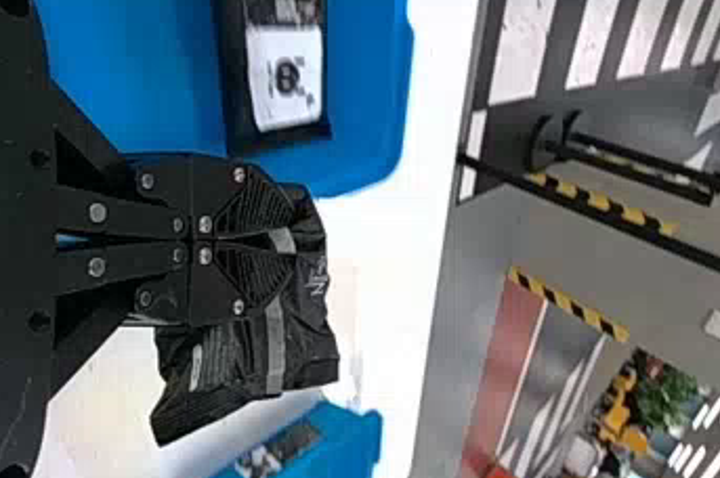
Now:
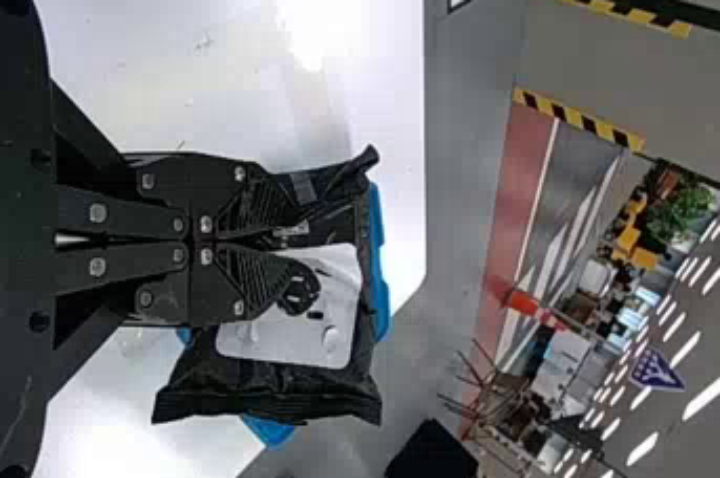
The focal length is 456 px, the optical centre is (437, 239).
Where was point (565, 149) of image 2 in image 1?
[556, 322]
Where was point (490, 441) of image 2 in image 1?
out of view
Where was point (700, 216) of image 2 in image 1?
[690, 400]
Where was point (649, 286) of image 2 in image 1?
[641, 472]
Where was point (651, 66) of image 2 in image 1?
[636, 266]
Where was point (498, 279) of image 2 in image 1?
[479, 450]
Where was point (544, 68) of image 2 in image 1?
[539, 253]
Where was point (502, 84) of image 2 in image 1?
[500, 263]
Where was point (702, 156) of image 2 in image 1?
[685, 354]
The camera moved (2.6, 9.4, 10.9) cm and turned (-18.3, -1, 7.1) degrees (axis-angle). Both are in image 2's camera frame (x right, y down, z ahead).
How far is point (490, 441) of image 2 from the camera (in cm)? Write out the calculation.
In image 1: out of view, so can't triangulate
Depth ≈ 681.0 cm
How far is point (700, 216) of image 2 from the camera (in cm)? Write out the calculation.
In image 1: (690, 400)
Lens distortion: small
With the camera's turn undone = (690, 400) rotated by (18.3, 1, -7.1) degrees = (697, 218)
Parallax in x = 697 − 700 = -3 px, too small to triangulate
Depth ≈ 987.4 cm
